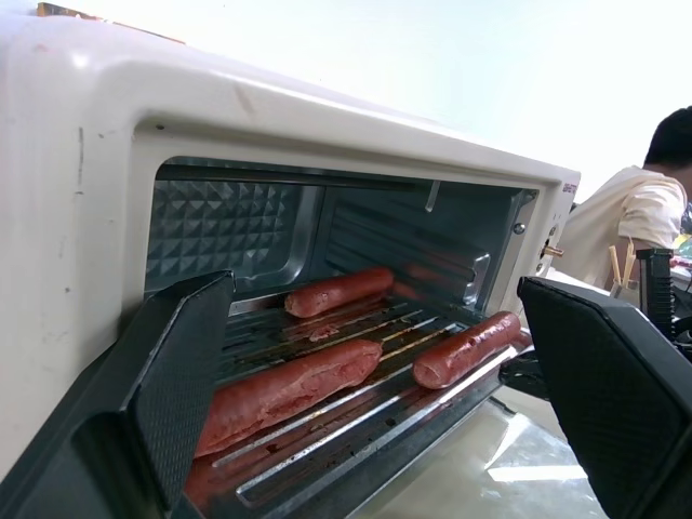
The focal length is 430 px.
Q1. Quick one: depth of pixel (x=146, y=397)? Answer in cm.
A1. Depth: 6.1 cm.

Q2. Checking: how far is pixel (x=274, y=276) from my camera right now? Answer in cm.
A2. It's 41.4 cm away.

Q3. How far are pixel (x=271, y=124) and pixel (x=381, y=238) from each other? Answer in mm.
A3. Just about 297 mm.

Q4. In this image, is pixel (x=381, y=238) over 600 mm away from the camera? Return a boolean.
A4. False

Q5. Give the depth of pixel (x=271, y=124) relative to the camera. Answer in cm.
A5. I'd estimate 9.6 cm.

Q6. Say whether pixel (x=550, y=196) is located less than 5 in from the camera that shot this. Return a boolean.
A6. False

